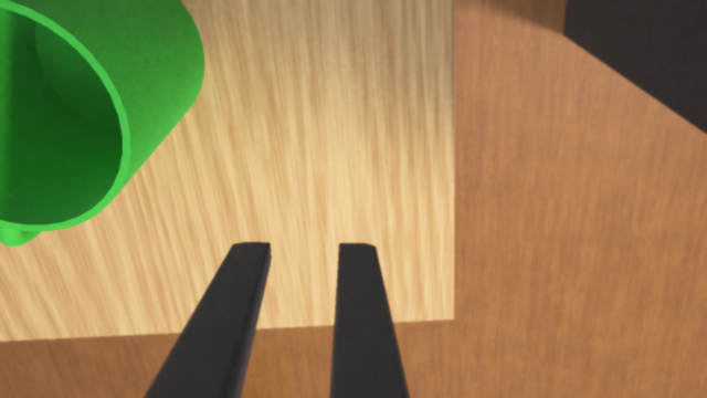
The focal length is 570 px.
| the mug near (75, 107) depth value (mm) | 317 |
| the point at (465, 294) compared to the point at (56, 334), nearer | point at (56, 334) |
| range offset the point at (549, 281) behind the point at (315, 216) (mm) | 1041 |
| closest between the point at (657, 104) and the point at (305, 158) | point at (305, 158) |
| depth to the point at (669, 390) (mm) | 1548 |
